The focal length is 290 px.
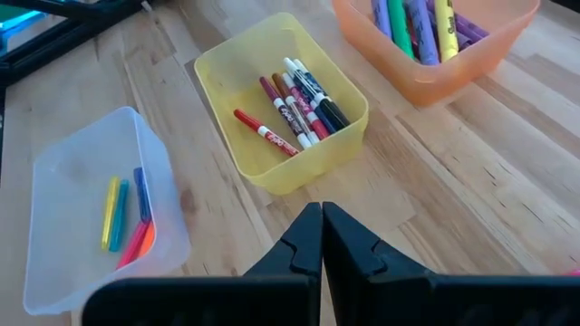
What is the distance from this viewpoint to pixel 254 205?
308 millimetres

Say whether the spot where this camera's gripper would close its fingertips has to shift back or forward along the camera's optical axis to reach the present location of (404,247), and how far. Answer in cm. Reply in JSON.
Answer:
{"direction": "forward", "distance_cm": 14.4}

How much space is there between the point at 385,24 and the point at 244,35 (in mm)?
163

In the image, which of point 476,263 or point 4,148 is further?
point 4,148

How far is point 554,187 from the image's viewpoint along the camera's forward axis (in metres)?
0.247

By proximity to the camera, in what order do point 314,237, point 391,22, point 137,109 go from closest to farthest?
1. point 314,237
2. point 391,22
3. point 137,109

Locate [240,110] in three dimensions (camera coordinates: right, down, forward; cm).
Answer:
(-6.5, -6.6, 35.9)

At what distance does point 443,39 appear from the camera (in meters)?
0.303

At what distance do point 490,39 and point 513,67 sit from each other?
3.20 inches

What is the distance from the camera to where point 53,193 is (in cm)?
32.3

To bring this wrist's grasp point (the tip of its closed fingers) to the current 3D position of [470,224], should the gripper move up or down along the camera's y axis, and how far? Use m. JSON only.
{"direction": "down", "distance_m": 0.033}

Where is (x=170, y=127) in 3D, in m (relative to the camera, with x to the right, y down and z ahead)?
(-0.165, -0.049, 0.391)

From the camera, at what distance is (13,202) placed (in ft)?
1.309

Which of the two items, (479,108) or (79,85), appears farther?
(79,85)

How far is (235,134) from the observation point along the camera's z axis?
34.4 centimetres

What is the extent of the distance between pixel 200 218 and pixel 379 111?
8.92 inches

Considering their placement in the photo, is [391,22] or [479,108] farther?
[391,22]

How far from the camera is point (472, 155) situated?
276mm

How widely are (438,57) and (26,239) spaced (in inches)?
20.66

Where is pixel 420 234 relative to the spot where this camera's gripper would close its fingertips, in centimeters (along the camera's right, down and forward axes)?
(9.9, 4.3, 14.6)

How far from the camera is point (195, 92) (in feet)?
1.347

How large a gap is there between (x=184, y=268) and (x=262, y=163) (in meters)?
0.134

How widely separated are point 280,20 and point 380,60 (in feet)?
0.405

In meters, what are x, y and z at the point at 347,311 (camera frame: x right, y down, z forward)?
(0.013, 0.036, 0.072)

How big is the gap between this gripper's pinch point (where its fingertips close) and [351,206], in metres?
0.180

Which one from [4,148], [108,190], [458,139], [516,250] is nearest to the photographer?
[516,250]

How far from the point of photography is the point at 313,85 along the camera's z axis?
342 millimetres
